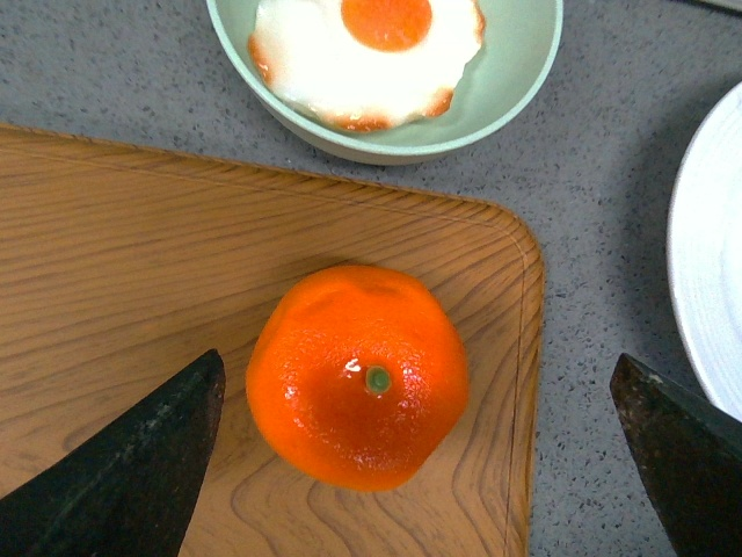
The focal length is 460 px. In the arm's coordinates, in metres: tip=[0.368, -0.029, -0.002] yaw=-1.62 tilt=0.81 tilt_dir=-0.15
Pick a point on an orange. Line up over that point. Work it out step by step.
Orange: at (356, 376)
Where the gripper would land: (390, 381)
Offset right in the image ≈ -0.010 m
Offset up in the image ≈ 0.002 m
Image right, in the arm's axes = (cos(yaw), sin(yaw)) = (cos(-1.62), sin(-1.62)) = (-0.049, -0.999)
Image up, in the arm's axes = (-sin(yaw), cos(yaw)) = (0.999, -0.049)
Move = offset right * image right + offset up * image up = -0.010 * (-0.049, -0.999) + 0.002 * (0.999, -0.049) = (0.002, 0.010) m
Goal = tip + move = (0.368, -0.029) + (0.002, 0.010) = (0.370, -0.019) m
Length of the move = sqrt(0.002^2 + 0.010^2) = 0.010 m
Lined up already (within 0.02 m)? 0.010 < 0.02, so yes
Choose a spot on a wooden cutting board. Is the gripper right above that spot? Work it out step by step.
Wooden cutting board: at (145, 258)
Where the gripper would land: (390, 381)
Offset right in the image ≈ -0.092 m
Offset up in the image ≈ 0.051 m
Image right, in the arm's axes = (cos(yaw), sin(yaw)) = (cos(-1.62), sin(-1.62)) = (-0.049, -0.999)
Image up, in the arm's axes = (-sin(yaw), cos(yaw)) = (0.999, -0.049)
Move = offset right * image right + offset up * image up = -0.092 * (-0.049, -0.999) + 0.051 * (0.999, -0.049) = (0.055, 0.089) m
Goal = tip + move = (0.368, -0.029) + (0.055, 0.089) = (0.423, 0.060) m
Length of the move = sqrt(0.055^2 + 0.089^2) = 0.105 m
Lined up (within 0.02 m)? 0.105 >= 0.02, so no
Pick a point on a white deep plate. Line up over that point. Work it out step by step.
White deep plate: at (704, 229)
Where the gripper would land: (390, 381)
Offset right in the image ≈ 0.150 m
Offset up in the image ≈ 0.073 m
Image right, in the arm's axes = (cos(yaw), sin(yaw)) = (cos(-1.62), sin(-1.62)) = (-0.049, -0.999)
Image up, in the arm's axes = (-sin(yaw), cos(yaw)) = (0.999, -0.049)
Move = offset right * image right + offset up * image up = 0.150 * (-0.049, -0.999) + 0.073 * (0.999, -0.049) = (0.066, -0.153) m
Goal = tip + move = (0.368, -0.029) + (0.066, -0.153) = (0.434, -0.182) m
Length of the move = sqrt(0.066^2 + (-0.153)^2) = 0.167 m
Lined up already (within 0.02 m)? 0.167 >= 0.02, so no
